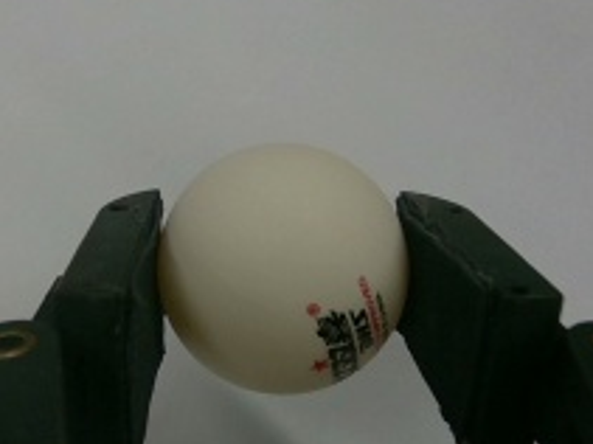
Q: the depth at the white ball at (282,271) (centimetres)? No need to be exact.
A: 8
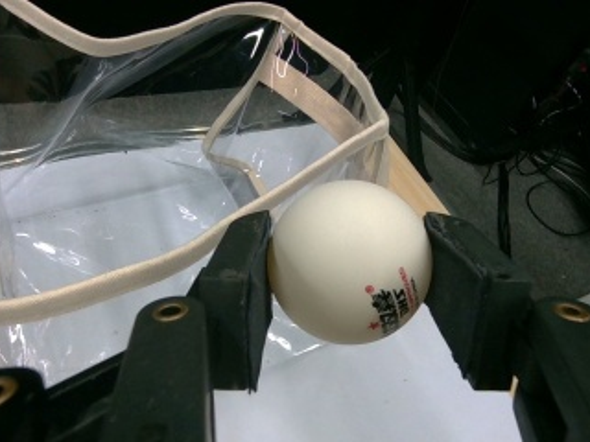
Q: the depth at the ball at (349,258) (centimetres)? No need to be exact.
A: 8
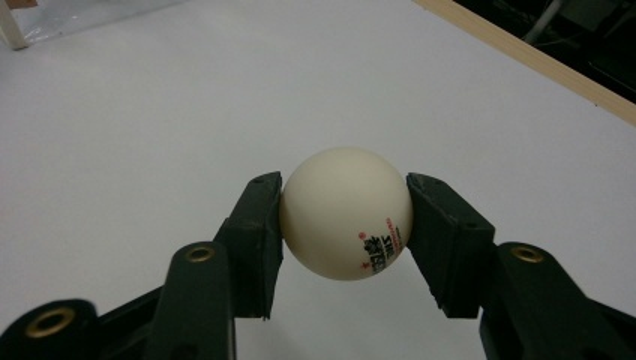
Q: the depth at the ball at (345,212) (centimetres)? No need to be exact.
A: 8
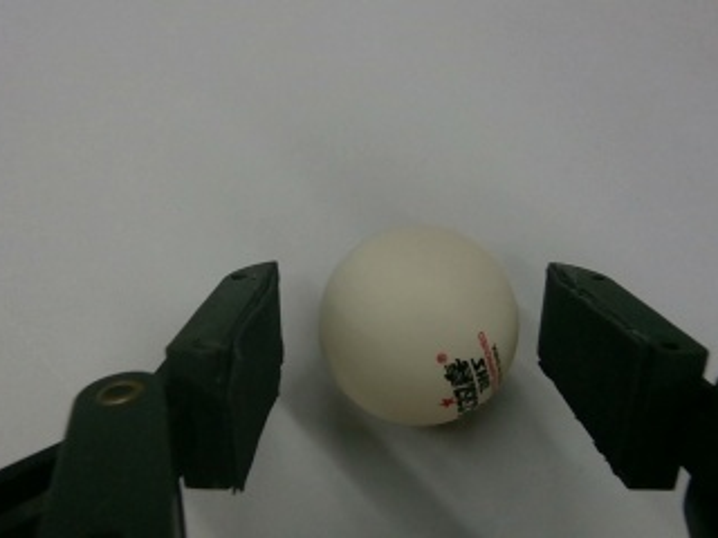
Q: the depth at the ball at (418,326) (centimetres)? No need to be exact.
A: 8
